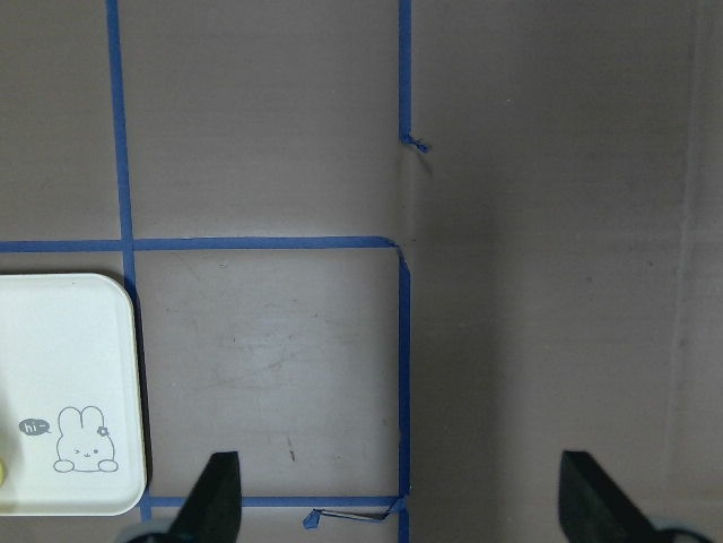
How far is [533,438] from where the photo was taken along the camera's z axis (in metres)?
0.475

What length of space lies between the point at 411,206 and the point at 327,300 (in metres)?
0.110

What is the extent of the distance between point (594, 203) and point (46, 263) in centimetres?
47.7

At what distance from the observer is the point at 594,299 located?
0.457 m

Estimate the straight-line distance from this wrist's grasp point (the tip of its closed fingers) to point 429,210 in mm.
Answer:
312

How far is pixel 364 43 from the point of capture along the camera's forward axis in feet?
1.412

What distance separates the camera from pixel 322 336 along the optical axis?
46.4 cm

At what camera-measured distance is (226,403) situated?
0.473 m

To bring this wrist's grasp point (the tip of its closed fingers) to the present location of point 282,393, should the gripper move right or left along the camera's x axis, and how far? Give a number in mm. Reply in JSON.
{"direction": "left", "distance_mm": 86}

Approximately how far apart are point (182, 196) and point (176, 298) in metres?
0.089

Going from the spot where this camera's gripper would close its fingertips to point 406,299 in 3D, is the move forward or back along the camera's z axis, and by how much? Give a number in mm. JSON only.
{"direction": "forward", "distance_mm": 299}

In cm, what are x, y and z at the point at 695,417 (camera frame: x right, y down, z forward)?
(29.8, 13.0, 47.1)

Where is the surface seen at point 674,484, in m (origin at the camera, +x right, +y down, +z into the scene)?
(0.285, 0.194, 0.480)

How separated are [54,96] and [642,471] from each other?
2.006 ft

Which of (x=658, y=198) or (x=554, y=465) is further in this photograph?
(x=554, y=465)

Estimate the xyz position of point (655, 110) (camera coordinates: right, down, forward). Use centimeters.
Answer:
(24.3, -13.6, 43.6)

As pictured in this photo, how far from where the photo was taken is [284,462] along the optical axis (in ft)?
1.576

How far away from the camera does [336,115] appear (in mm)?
438

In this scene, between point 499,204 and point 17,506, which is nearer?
point 499,204

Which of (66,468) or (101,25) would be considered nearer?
(101,25)

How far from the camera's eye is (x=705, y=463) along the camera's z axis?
1.563 feet

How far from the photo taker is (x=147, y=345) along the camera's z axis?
467mm

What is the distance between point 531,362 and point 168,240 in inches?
13.22

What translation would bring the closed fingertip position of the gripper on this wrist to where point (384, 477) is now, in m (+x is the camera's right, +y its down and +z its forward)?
(0.006, 0.130, 0.321)

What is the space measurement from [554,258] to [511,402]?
13.3 cm
